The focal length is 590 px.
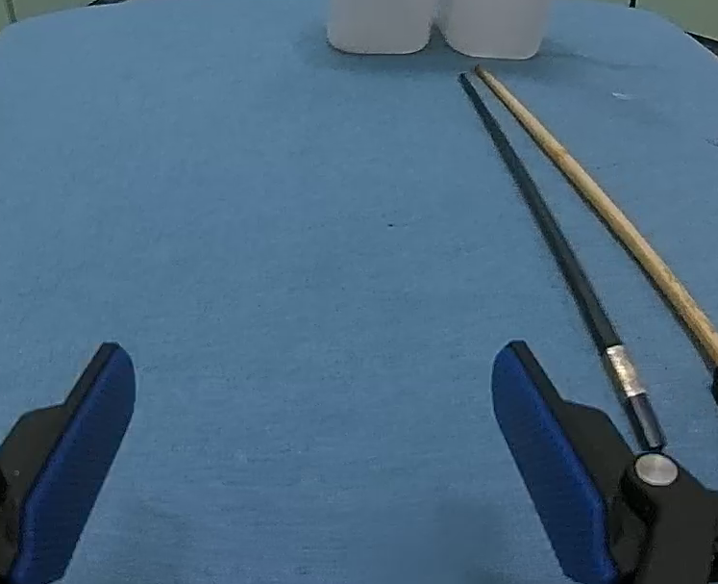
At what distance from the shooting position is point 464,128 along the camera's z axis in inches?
11.26

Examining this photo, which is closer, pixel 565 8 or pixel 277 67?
pixel 277 67

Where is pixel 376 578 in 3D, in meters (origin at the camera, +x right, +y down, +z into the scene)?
(0.006, 0.075, 0.142)

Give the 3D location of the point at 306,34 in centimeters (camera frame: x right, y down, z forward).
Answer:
(-3.3, -16.7, 35.8)

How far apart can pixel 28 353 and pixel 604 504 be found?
0.183 meters

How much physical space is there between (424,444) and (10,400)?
5.22 inches

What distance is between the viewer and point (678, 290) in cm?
20.4

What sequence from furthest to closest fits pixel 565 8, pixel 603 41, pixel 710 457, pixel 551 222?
pixel 565 8
pixel 603 41
pixel 551 222
pixel 710 457

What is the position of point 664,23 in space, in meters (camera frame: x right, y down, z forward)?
(0.271, -0.219, 0.424)

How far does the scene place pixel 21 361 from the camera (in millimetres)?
180

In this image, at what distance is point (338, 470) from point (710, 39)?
198.5cm

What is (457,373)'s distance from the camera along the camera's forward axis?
187 mm

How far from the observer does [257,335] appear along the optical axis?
0.640 ft

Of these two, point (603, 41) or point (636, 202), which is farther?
point (603, 41)

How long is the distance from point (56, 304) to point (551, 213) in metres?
0.200

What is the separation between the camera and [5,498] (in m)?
0.070

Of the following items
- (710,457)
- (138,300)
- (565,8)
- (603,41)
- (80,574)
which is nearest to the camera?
(80,574)

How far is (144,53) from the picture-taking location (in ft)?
1.112

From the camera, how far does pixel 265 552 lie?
0.477 feet

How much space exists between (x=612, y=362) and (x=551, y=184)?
0.332 ft

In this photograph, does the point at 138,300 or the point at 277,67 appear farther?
the point at 277,67

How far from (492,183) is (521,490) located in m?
0.143

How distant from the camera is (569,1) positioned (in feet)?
1.424
